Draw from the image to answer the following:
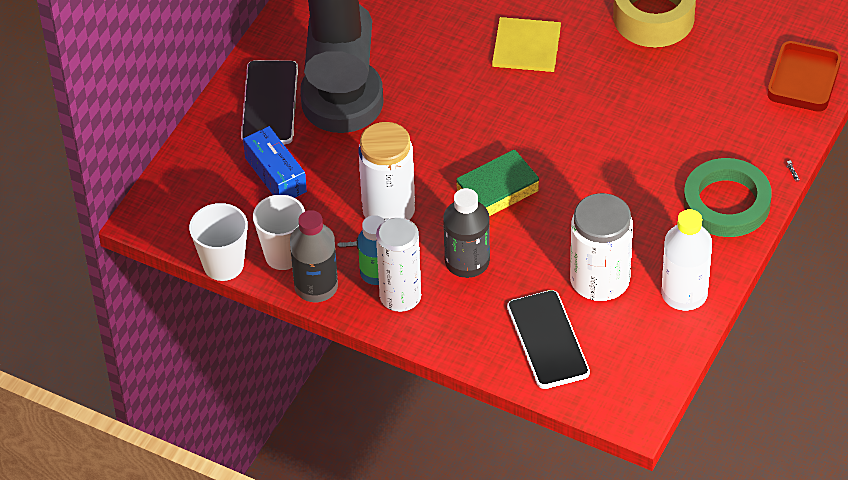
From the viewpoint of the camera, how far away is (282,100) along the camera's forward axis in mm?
3938

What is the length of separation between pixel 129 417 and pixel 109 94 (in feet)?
2.046

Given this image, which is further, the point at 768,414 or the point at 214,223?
the point at 768,414

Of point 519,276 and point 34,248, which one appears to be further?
point 34,248

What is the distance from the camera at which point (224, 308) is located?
4329mm

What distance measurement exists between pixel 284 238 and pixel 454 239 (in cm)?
21.5

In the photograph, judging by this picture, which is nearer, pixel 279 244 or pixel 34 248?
pixel 279 244

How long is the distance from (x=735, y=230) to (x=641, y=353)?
0.224 meters

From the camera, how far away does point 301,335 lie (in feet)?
15.362

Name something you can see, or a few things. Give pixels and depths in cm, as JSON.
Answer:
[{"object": "box", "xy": [274, 163], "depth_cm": 382.7}, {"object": "tray", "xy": [804, 76], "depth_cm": 394.8}]

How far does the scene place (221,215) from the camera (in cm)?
374.9

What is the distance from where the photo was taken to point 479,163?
12.706 ft

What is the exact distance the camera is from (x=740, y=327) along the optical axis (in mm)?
4827

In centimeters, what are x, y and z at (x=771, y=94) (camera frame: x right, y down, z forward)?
(46.5, -19.5, 391.8)

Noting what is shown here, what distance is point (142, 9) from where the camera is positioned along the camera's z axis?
12.122 ft

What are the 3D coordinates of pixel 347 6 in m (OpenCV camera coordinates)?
(-0.098, -0.299, 3.755)

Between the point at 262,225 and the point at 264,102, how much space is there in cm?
24.8

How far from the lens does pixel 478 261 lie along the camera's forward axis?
12.256 ft
